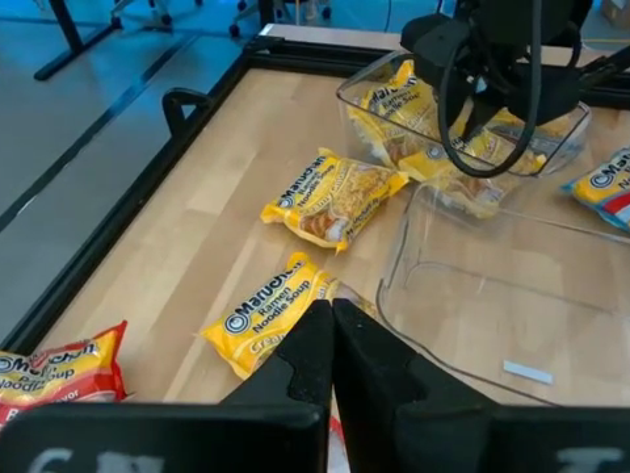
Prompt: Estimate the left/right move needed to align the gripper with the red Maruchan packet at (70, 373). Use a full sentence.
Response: The left-right offset of the red Maruchan packet at (70, 373) with respect to the end effector is 7.4 in to the left.

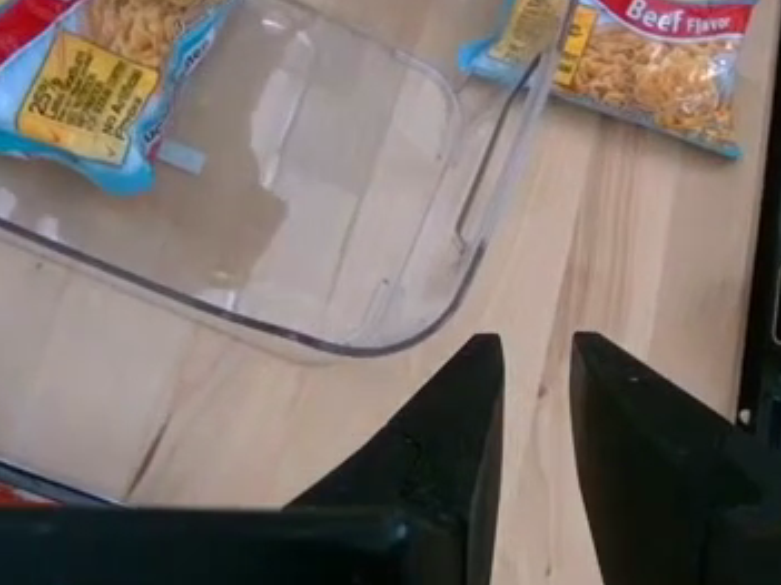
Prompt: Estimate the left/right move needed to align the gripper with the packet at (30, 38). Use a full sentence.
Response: The left-right offset of the packet at (30, 38) with respect to the end effector is 6.2 in to the left.

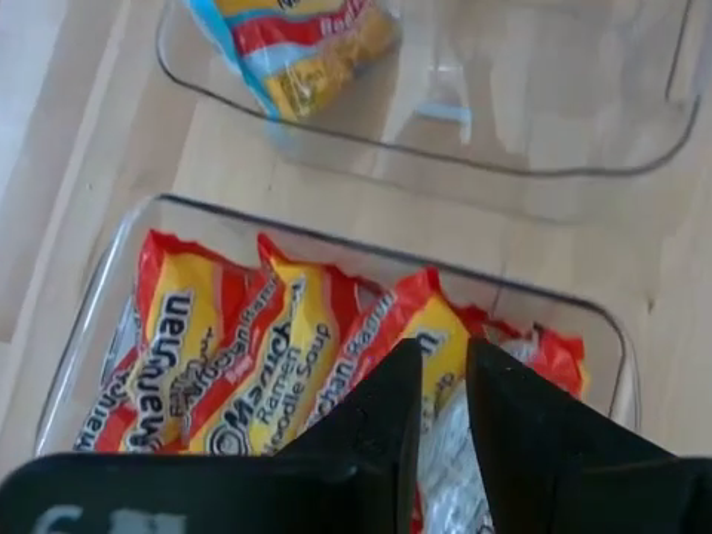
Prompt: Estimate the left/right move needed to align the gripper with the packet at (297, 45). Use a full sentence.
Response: The left-right offset of the packet at (297, 45) with respect to the end effector is 2.6 in to the left.

